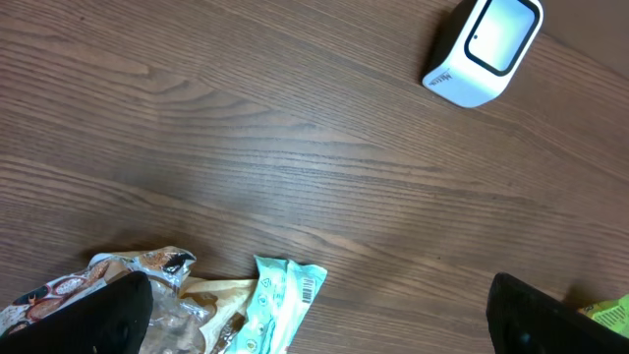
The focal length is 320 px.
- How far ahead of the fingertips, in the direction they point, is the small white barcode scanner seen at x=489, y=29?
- 33.2 centimetres
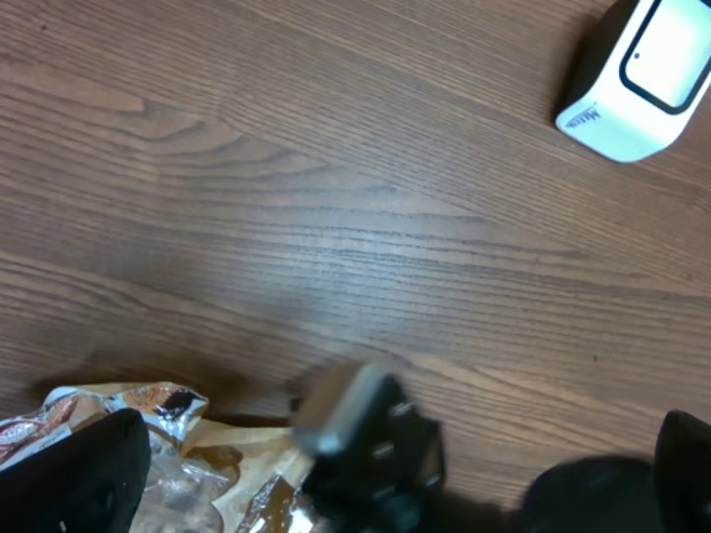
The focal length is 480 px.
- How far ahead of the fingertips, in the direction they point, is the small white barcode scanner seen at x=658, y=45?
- 33.1 centimetres
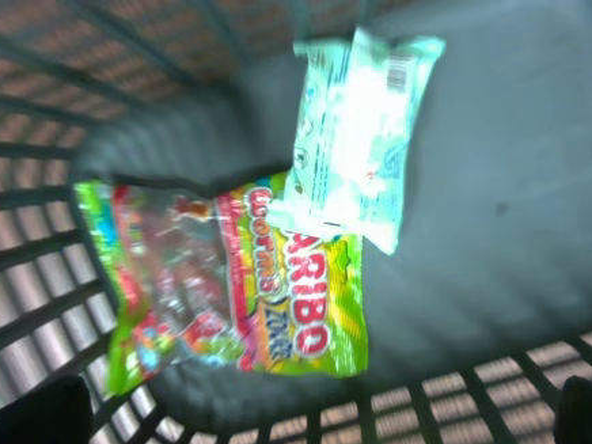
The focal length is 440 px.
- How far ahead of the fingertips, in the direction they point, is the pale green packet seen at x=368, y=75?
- 19.3 centimetres
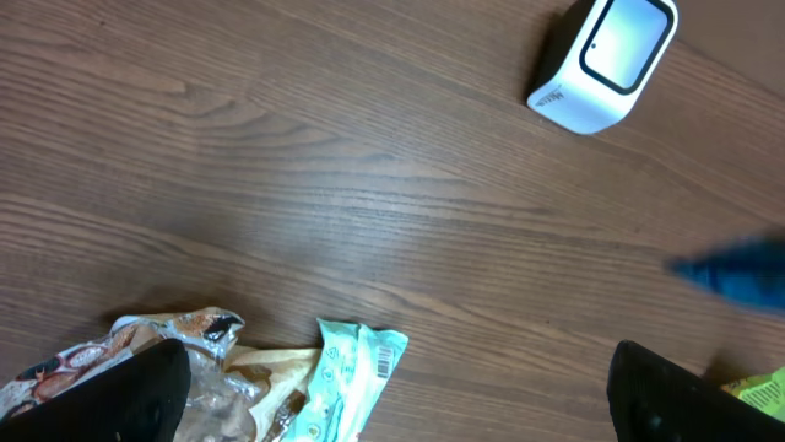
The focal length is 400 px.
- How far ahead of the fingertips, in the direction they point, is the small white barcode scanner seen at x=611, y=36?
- 33.1 centimetres
